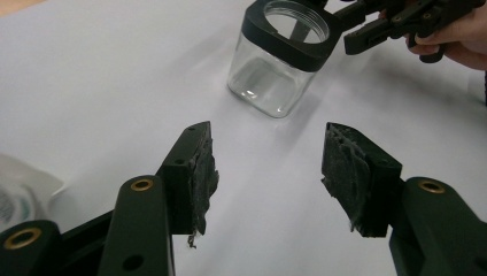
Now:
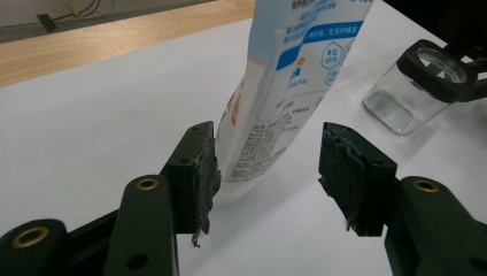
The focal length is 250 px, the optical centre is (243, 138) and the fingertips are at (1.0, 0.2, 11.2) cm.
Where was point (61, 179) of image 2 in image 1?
out of view
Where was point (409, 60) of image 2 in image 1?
[252, 24]
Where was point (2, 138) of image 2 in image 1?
out of view
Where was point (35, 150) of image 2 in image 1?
out of view
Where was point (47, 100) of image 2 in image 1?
out of view
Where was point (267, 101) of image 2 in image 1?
out of view
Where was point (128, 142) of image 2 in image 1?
out of view
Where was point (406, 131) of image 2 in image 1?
[285, 111]
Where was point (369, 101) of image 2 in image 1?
[237, 81]
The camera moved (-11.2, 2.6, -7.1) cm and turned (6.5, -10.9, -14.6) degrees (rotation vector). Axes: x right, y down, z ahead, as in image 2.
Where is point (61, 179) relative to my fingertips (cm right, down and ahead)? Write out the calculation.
In image 1: out of view, so can't triangulate
Depth ≈ 19.1 cm
Right of the camera ≈ -14.1 cm
Down from the camera ≈ 3.2 cm
From the fingertips = (right, down, depth) − fingertips = (-14.1, 3.2, 19.1) − (1.0, 0.2, 11.2) = (-15.1, 3.0, 7.9) cm
Between the fingers? no
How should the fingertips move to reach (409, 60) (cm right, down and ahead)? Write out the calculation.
In image 1: (252, 24)
Lens distortion: small
Corrected for the turn = (252, 24) rotated by (-6.5, 10.9, 14.6) degrees = (324, 65)
Parallax in x = 324 − 409 = -85 px
Pixels from centre = 324 − 243 = 81 px
Depth = (focal length × move right − pixels from centre × move ahead) / parallax = (250 × (-11.2) − 81 × (-7.1)) / (-85) = (-2800 − (-575.1)) / (-85) = -2224.9 / (-85) = 26.2 cm
Right of the camera ≈ 17.6 cm
Down from the camera ≈ -8.2 cm
From the fingertips = (right, down, depth) − fingertips = (17.6, -8.2, 26.2) − (1.0, 0.2, 11.2) = (16.6, -8.4, 15.0) cm
Between the fingers? no
